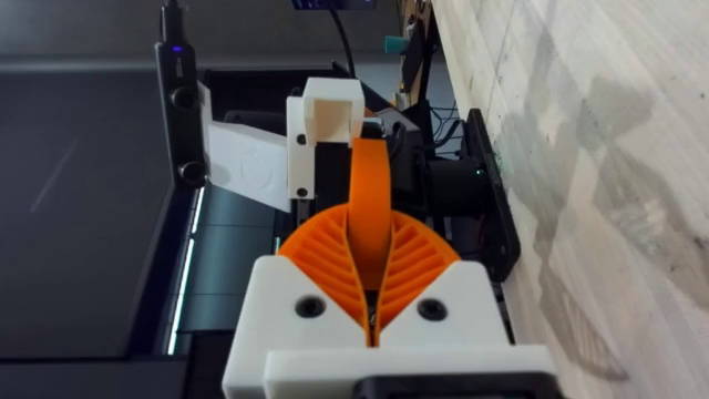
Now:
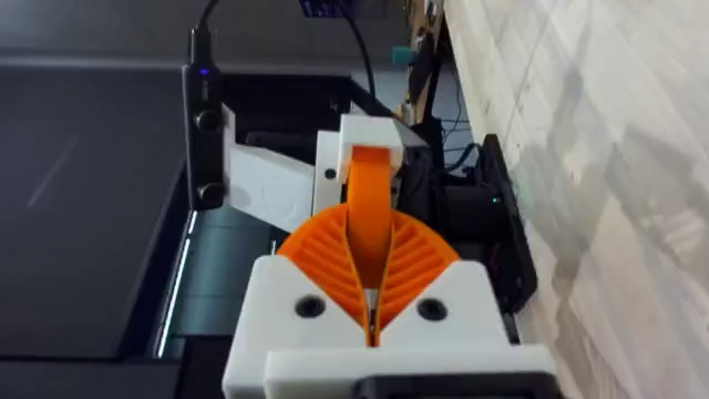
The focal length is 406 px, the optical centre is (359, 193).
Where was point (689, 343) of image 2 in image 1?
[654, 283]
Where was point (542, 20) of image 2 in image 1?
out of view
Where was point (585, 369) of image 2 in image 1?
[565, 326]
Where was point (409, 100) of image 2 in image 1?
[403, 89]
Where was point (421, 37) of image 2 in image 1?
[412, 24]
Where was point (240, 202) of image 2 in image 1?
[221, 179]
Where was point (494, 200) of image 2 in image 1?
[478, 172]
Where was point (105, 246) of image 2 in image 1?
[108, 248]
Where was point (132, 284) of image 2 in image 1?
[136, 284]
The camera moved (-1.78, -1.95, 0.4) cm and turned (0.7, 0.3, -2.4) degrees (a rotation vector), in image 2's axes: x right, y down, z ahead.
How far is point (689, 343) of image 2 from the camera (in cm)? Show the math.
Same point in image 1: (654, 283)
Lens distortion: small
Without the rotation = (654, 283) rotated by (-0.7, -0.3, 2.4) degrees = (648, 300)
Disparity in y = 300 − 343 = -43 px
Pixels from centre = 300 − 193 = 107 px
Depth = (focal length × move down − pixels from centre × move ahead) ÷ disparity = (406 × (-1.95) − 107 × 0.4) ÷ (-43) = (-791.7 − 42.8) ÷ (-43) = -834.5 ÷ (-43) = 19.4 cm
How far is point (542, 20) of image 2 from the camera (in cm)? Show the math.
Same point in image 1: out of view, so can't triangulate
Depth ≈ 37.8 cm
